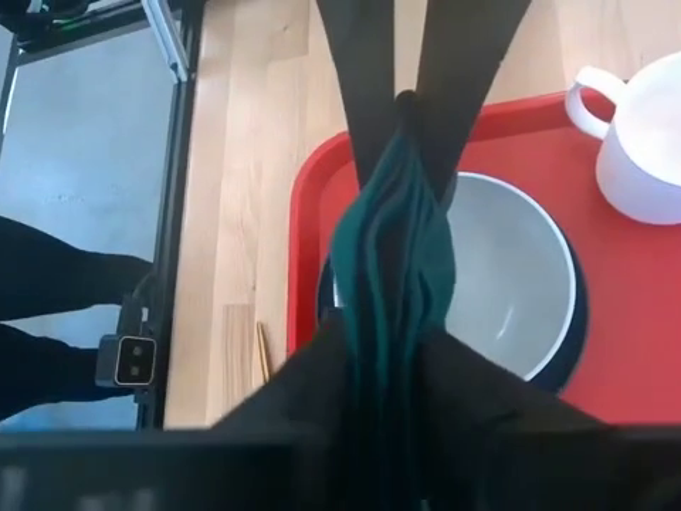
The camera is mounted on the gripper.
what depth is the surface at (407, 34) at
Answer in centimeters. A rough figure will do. Maybe 44 cm.
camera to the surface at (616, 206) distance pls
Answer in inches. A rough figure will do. The surface at (616, 206) sits about 13 in away.
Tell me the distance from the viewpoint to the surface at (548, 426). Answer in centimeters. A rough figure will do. Estimated at 6 cm.
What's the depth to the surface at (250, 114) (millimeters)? Maybe 487 mm.
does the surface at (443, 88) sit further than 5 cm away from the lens yes
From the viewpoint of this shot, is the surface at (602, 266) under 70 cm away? yes
